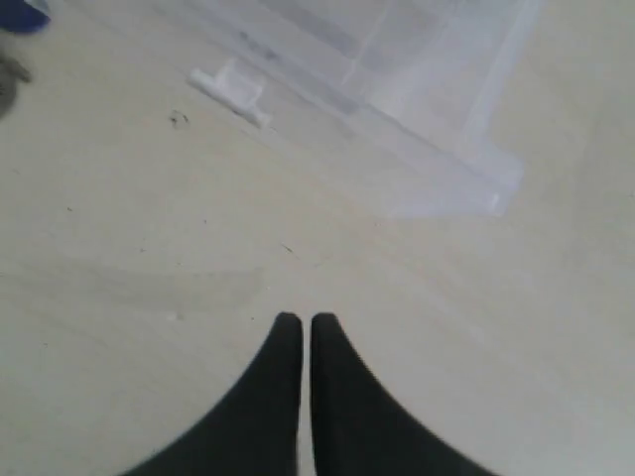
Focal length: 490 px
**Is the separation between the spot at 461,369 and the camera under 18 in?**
Yes.

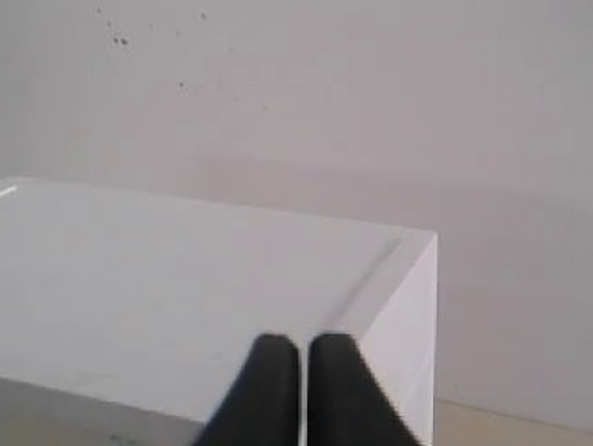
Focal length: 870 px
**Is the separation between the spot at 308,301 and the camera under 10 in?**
No.

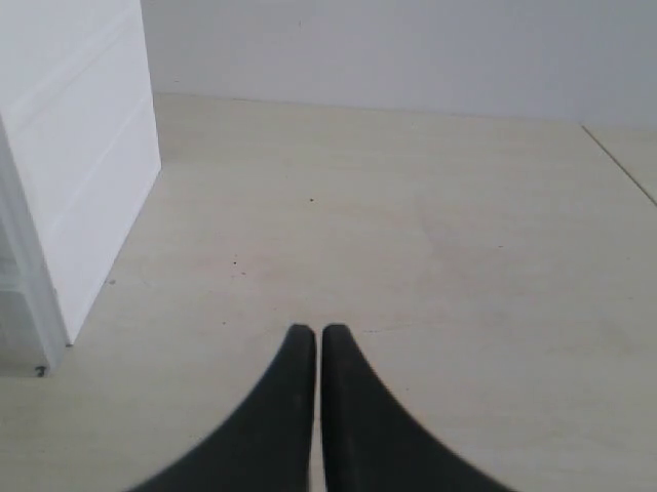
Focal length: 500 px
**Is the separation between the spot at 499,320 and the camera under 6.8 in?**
No.

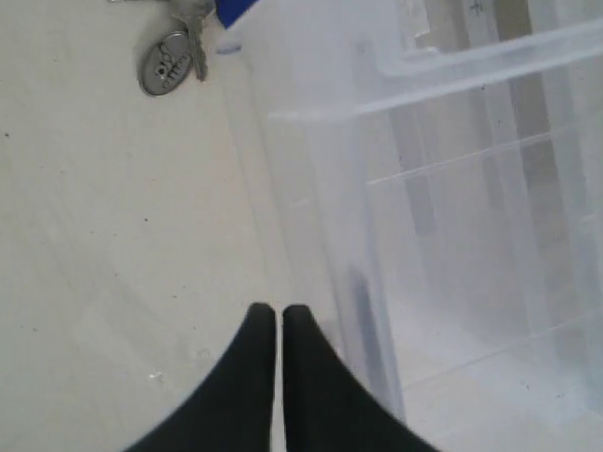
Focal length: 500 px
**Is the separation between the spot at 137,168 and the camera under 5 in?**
No.

